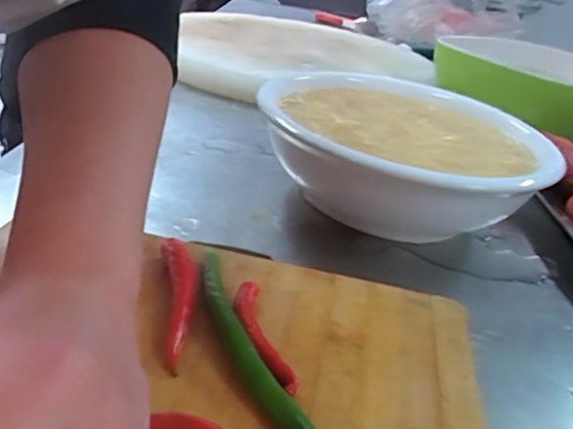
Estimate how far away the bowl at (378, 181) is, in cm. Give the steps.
Edges: (257, 105), (566, 170)
Actual size ≈ 26.7 cm
Apparent size = √((566 − 257)² + (170 − 105)²) = 316 px
Focal length ≈ 550 px
Distance = focal length × actual size / apparent size = 550 × 26.7 / 316 = 46.5 cm
